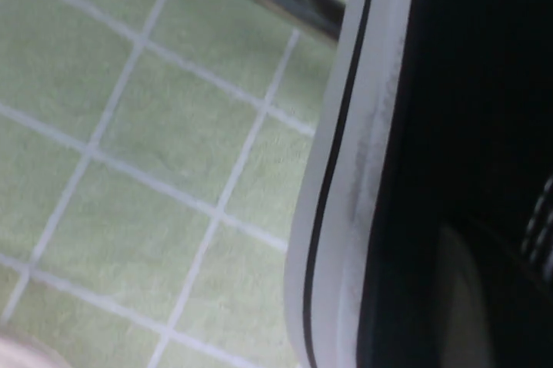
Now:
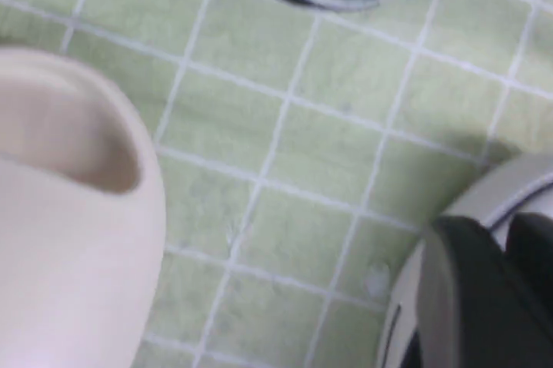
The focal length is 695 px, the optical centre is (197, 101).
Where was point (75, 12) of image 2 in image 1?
[35, 255]
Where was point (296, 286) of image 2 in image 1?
out of view
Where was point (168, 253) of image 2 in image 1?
out of view
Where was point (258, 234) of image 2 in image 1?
out of view
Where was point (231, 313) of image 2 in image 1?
out of view
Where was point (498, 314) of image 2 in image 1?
on the gripper
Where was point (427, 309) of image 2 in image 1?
on the gripper
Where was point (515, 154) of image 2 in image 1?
out of view
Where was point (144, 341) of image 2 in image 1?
out of view
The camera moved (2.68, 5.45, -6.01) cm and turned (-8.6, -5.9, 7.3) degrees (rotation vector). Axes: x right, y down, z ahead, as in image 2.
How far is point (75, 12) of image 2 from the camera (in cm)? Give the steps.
Match in image 1: (35, 255)
Lens distortion: small
Without the rotation = (35, 255) rotated by (8.6, 5.9, -7.3) degrees = (125, 161)
Disparity in y = 161 - 12 = 149 px
Pixels from centre = 161 - 101 = 60 px
Depth = (focal length * move down - pixels from centre * move ahead) / disparity = (695 * 5.45 - 60 * (-6.01)) / 149 = (3787.75 - (-360.6)) / 149 = 4148.35 / 149 = 27.8 cm
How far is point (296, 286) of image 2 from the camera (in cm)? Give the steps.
Match in image 1: out of view, so can't triangulate
Estimated depth: about 31.0 cm
